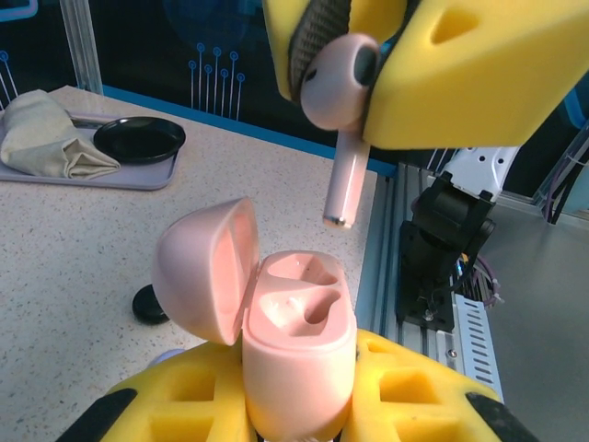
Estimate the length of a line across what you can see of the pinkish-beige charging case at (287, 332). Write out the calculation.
Real size ≈ 4.5 cm
Edges: (194, 212), (347, 410)
Size in pixels = sqrt((347 - 194)^2 + (410 - 212)^2) = 250 px
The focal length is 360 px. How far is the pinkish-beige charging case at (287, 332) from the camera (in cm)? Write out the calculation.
Distance = focal length * real size / size in pixels = 360 * 4.5 / 250 = 6.5 cm
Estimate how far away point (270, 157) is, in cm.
68.8
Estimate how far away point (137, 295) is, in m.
0.383
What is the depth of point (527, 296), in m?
0.512
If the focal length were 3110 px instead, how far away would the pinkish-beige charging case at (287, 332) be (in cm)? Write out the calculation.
Distance = focal length * real size / size in pixels = 3110 * 4.5 / 250 = 56.0 cm
